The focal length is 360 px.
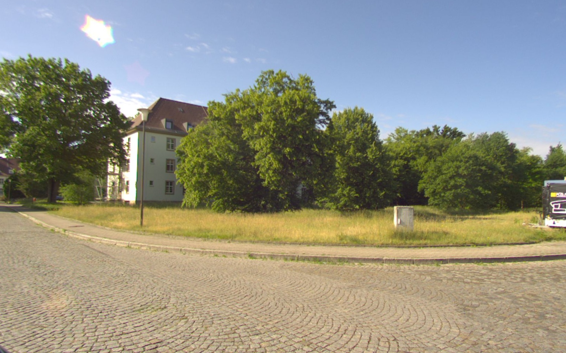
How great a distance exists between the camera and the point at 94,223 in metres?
20.5

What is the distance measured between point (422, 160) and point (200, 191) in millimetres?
53272

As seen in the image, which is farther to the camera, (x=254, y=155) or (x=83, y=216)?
(x=254, y=155)

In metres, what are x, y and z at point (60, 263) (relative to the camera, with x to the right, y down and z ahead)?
(-5.19, 2.00, 8.71)

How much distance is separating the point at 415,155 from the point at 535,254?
218 feet

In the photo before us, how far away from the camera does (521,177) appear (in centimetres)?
5754

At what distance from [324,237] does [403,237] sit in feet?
8.56

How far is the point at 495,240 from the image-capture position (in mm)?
11827

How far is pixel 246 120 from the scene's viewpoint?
89.1ft

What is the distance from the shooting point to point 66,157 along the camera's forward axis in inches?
2017

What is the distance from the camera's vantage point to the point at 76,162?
5358cm

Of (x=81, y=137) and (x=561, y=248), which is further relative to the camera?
(x=81, y=137)

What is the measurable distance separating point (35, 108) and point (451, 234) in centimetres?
4323

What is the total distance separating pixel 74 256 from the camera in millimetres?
10028

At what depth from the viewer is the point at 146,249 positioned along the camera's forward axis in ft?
39.3

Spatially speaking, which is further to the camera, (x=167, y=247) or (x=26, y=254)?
(x=167, y=247)

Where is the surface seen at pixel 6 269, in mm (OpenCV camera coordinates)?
(-5797, 1898, 7885)

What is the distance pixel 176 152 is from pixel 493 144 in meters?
51.8

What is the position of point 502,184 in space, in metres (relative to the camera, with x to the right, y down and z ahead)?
(35.25, 1.23, 56.92)

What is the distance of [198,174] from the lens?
25392mm

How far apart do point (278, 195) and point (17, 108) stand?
30453mm

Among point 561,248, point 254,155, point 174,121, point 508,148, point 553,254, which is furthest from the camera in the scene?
point 174,121

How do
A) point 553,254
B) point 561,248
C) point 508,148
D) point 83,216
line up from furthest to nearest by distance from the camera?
point 508,148 → point 83,216 → point 561,248 → point 553,254
